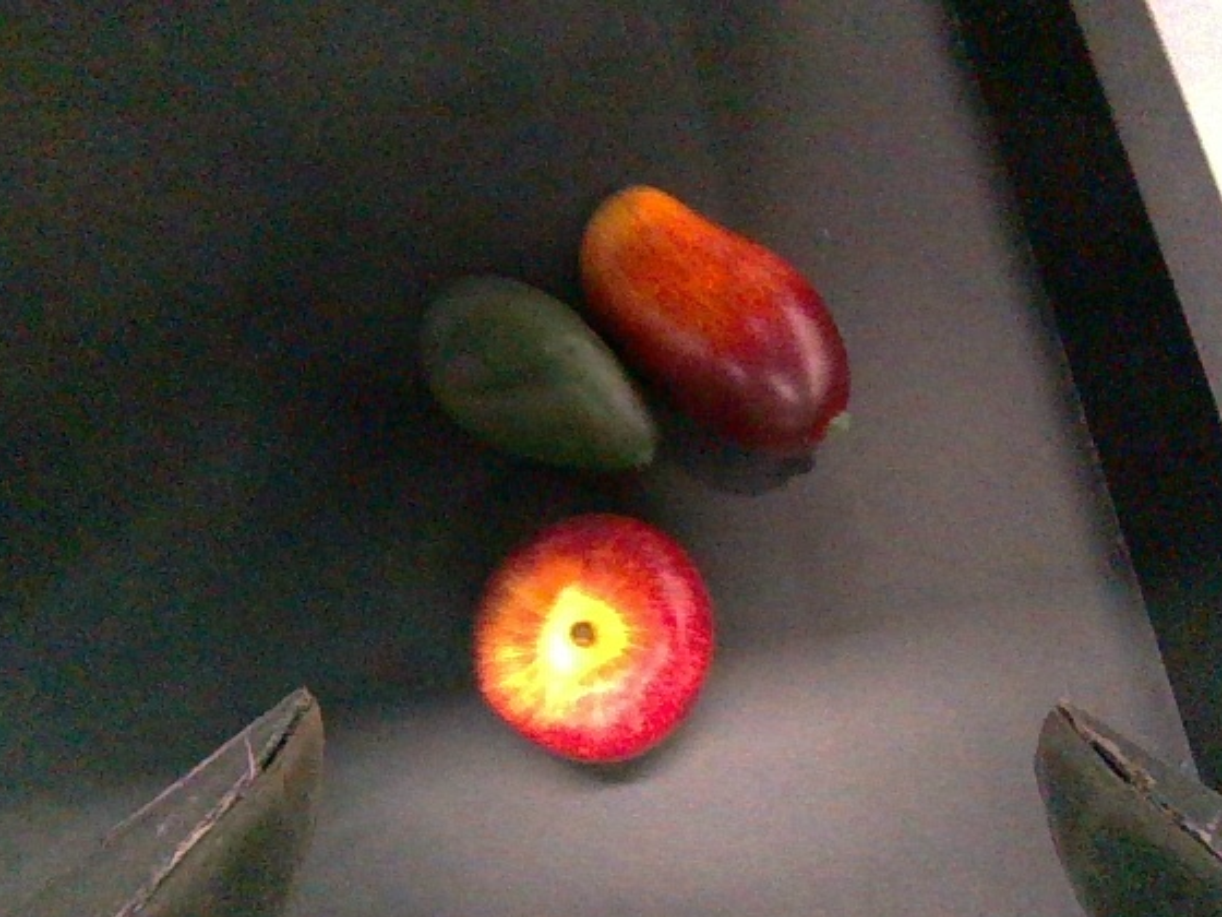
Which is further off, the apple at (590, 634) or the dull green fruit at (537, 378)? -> The dull green fruit, I'd say.
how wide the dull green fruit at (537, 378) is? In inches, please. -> It's about 2.2 inches across.
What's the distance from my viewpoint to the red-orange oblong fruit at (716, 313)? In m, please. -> Close to 0.298 meters.
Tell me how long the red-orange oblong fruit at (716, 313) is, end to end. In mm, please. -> Roughly 122 millimeters.
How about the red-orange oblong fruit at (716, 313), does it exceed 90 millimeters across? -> nope
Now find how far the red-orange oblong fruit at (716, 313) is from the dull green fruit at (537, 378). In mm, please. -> Approximately 65 millimeters.
